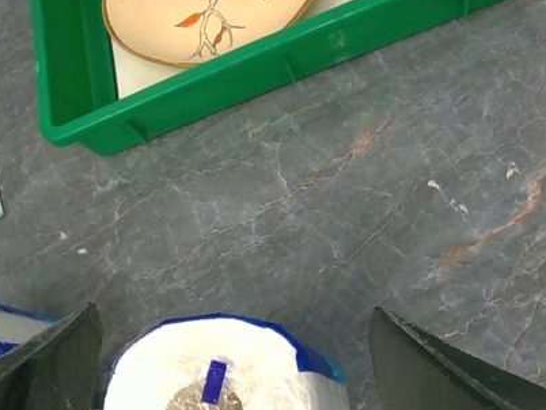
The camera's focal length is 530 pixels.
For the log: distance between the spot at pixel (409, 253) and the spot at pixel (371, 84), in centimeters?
About 12.9 centimeters
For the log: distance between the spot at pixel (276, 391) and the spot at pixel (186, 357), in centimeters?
About 4.6 centimeters
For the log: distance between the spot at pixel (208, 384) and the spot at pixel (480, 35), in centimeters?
About 30.4 centimeters
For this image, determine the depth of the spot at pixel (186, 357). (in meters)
About 0.241 meters
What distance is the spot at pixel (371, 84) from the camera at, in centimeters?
About 39.5 centimeters
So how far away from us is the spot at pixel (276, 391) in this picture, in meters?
About 0.225 meters
